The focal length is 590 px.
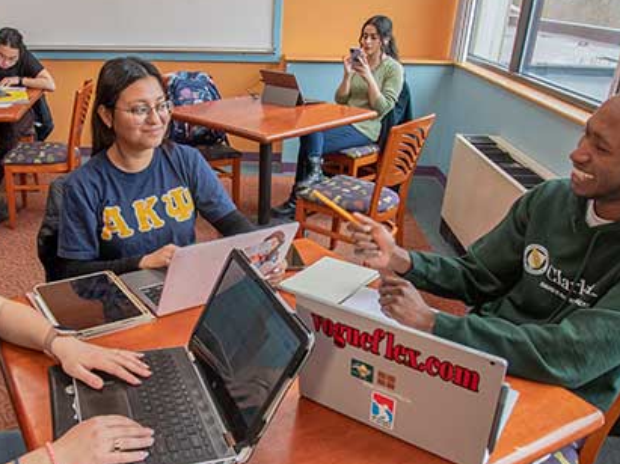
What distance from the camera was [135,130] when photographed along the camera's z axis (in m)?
1.61

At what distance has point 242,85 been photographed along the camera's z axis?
5.02 metres

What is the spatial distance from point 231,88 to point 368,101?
1.55 meters

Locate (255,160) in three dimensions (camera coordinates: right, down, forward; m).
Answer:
(-0.51, -0.61, 5.17)

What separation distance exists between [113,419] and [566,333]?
0.81 m

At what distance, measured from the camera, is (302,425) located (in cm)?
94

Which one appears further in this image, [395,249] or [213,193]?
[213,193]

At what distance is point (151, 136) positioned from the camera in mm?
1635

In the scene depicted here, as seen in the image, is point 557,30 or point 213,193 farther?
point 557,30

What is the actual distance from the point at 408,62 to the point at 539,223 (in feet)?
11.7

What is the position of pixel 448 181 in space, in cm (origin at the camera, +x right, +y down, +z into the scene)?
(78, -29, 376)

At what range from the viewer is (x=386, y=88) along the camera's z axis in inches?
152

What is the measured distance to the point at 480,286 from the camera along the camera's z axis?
5.28 feet

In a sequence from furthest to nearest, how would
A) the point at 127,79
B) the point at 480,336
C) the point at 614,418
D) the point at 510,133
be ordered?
the point at 510,133 > the point at 127,79 > the point at 614,418 > the point at 480,336

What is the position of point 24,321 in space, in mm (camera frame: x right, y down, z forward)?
(-547, 172, 1049)

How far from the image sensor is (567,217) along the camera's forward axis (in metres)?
1.44

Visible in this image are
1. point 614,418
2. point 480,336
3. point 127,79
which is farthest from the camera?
point 127,79

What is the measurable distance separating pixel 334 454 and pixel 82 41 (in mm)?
4718

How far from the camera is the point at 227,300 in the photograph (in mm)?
1008

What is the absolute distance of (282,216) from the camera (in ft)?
12.9

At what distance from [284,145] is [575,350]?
414 cm

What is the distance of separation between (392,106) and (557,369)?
291cm

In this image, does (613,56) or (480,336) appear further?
(613,56)
